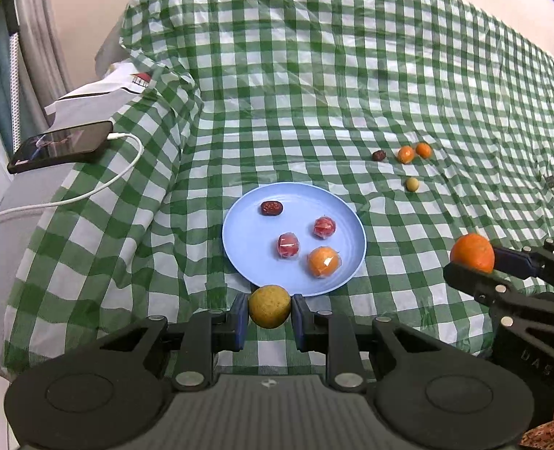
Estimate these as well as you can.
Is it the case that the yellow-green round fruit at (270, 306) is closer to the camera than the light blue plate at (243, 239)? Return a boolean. True
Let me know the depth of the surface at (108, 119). Around 30.7 centimeters.
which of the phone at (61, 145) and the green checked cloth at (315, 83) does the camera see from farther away The green checked cloth.
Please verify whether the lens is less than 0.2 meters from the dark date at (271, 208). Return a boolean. False
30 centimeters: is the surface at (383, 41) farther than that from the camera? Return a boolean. True
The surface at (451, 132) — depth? Around 59.2 centimeters.
